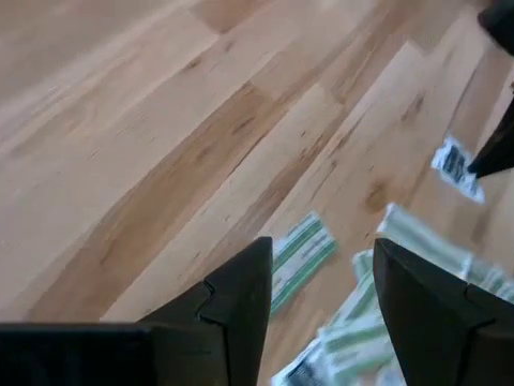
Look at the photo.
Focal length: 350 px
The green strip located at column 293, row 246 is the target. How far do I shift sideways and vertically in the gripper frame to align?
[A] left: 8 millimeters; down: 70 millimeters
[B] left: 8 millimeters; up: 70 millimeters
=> A
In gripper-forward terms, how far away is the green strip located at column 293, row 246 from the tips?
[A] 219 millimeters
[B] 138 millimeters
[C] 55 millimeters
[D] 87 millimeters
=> B
